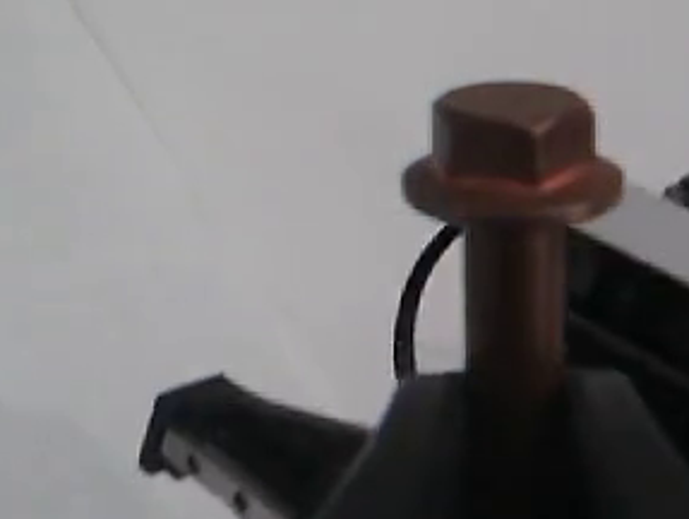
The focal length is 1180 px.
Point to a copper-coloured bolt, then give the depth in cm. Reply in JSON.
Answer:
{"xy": [512, 152], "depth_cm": 9.6}

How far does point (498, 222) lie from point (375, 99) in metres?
0.628

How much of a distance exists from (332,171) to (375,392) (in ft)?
0.462

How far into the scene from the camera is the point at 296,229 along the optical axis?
749mm

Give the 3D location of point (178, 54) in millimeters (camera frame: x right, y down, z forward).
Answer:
(-103, -128, 749)

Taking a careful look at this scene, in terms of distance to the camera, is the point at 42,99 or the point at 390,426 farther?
the point at 42,99

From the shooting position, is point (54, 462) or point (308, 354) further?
point (308, 354)

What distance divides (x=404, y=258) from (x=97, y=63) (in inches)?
8.85

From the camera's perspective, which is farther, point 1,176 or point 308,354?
point 308,354

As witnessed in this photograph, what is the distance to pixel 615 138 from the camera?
0.687 meters

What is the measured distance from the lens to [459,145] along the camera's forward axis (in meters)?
0.099

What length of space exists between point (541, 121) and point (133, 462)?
47.8 cm

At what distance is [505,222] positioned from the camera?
0.099 meters

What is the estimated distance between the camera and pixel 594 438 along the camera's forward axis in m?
0.099

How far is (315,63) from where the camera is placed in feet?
2.382

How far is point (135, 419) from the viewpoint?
0.571 meters

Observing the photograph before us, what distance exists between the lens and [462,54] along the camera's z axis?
701 millimetres

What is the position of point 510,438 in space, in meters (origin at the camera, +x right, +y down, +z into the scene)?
(0.015, 0.016, 0.106)
